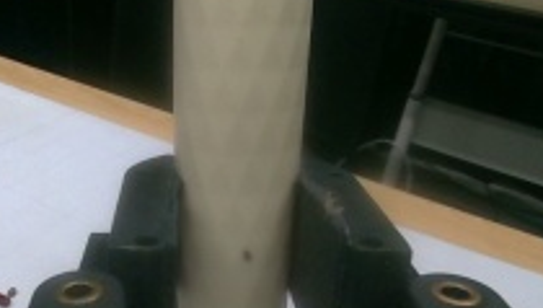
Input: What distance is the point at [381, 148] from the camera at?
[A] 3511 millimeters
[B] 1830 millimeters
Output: [B]
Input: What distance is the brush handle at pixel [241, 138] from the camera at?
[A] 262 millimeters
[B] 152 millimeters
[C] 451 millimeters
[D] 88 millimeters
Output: [D]
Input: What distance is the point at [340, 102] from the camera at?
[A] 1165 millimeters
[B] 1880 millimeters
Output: [B]
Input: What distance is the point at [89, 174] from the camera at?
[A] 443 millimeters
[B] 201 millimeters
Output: [A]
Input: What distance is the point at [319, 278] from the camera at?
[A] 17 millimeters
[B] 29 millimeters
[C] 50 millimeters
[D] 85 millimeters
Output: [D]
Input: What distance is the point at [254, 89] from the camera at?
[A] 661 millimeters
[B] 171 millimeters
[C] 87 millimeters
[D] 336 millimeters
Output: [C]
